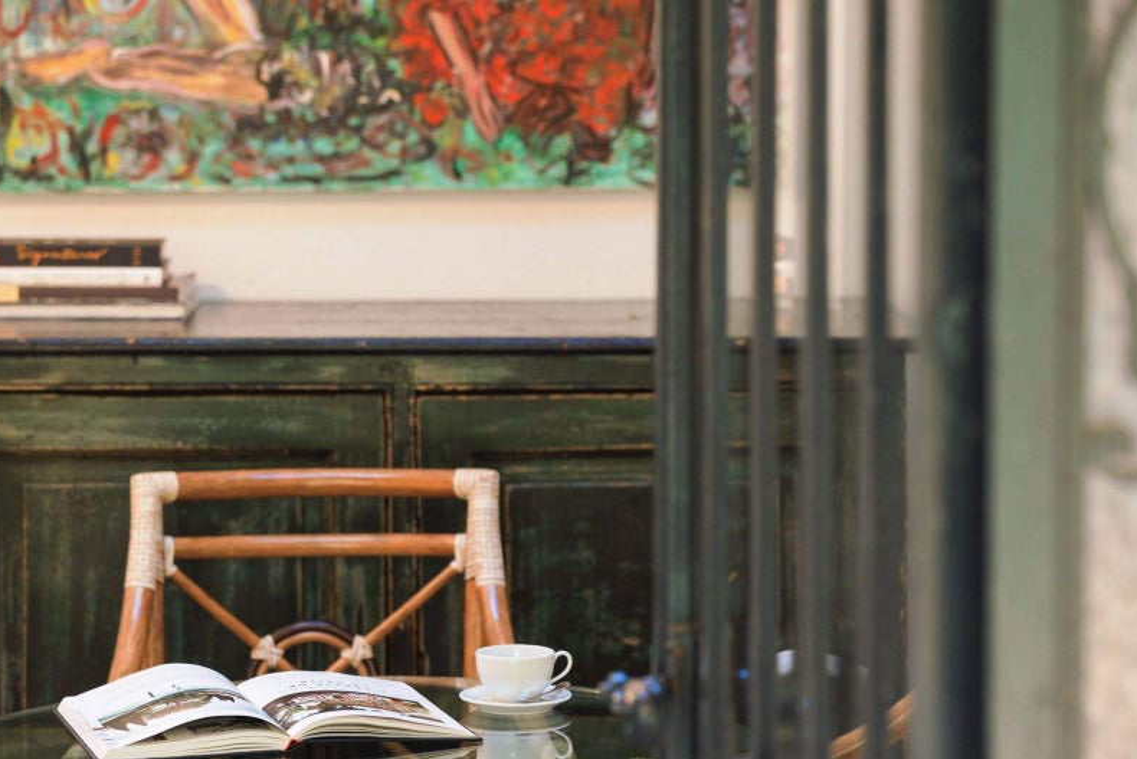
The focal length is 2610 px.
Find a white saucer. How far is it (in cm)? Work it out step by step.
Position in the image: (514, 704)
Opposite edges: (459, 697), (570, 697)
Apparent size = 570 - 459 = 111 px
Physical size ≈ 15.0 cm
Distance = focal length · physical size / apparent size = 2610 · 15.0 / 111 = 352.7 cm
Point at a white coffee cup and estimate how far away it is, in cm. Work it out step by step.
Position in the image: (518, 670)
Opposite edges: (477, 671), (570, 666)
Apparent size = √((570 - 477)² + (671 - 666)²) = 93 px
Physical size ≈ 12.8 cm
Distance = focal length · physical size / apparent size = 2610 · 12.8 / 93 = 359.2 cm
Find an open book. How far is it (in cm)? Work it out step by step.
Position in the image: (245, 713)
Opposite edges: (62, 716), (465, 728)
Apparent size = √((465 - 62)² + (728 - 716)²) = 403 px
Physical size ≈ 51.7 cm
Distance = focal length · physical size / apparent size = 2610 · 51.7 / 403 = 334.8 cm
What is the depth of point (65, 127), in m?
5.124
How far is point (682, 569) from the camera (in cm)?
233.5
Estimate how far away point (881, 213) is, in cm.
188.5
